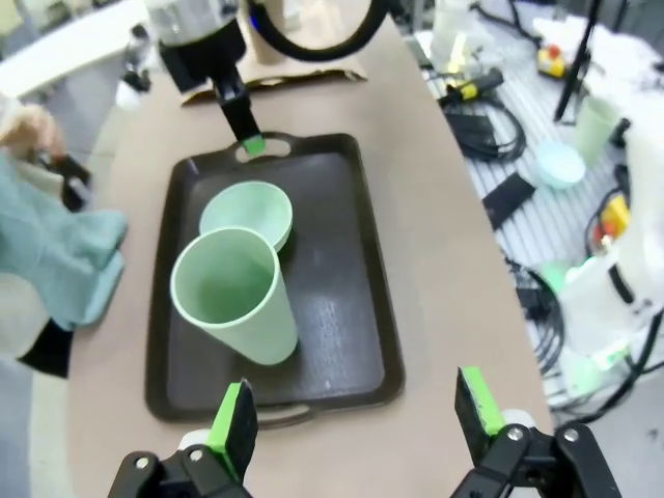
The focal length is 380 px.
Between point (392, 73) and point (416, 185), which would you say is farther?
point (392, 73)

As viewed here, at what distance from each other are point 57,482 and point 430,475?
167.5cm

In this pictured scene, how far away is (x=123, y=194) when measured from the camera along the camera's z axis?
557 mm

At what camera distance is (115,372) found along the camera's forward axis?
0.407 meters

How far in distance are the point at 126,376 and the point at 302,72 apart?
1.945 ft

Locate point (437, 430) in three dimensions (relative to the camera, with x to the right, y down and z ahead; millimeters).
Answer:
(110, 183, 355)

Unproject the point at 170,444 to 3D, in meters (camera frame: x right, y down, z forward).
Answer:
(-0.182, 0.214, 0.362)

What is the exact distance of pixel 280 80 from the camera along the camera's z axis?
64.1 centimetres

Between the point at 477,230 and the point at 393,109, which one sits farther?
the point at 393,109

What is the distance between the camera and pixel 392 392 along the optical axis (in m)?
0.358

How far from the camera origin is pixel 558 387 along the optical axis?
47.8cm

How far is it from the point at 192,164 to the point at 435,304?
41.1 cm

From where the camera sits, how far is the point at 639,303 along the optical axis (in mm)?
354

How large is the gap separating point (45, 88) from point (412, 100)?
123.7cm

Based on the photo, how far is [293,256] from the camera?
469 mm

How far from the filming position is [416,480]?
1.080ft

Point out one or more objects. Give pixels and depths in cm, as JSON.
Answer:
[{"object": "small pale round bowl", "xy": [560, 165], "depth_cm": 64.6}]

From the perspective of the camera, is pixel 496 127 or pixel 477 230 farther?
pixel 496 127
